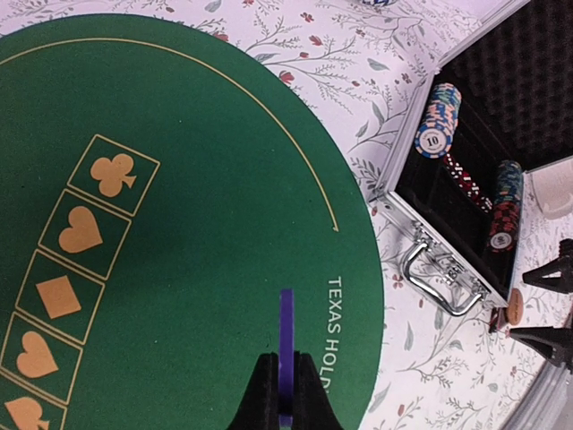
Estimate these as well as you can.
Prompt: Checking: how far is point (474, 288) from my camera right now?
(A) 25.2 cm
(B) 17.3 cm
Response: (A) 25.2 cm

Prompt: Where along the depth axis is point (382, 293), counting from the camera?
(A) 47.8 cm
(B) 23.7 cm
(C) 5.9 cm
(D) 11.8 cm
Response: (B) 23.7 cm

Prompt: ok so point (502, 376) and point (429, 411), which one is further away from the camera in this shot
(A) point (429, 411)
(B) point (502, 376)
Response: (B) point (502, 376)

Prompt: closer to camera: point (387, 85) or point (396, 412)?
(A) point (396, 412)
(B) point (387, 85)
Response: (A) point (396, 412)

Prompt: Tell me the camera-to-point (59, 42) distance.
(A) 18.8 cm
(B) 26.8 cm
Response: (A) 18.8 cm

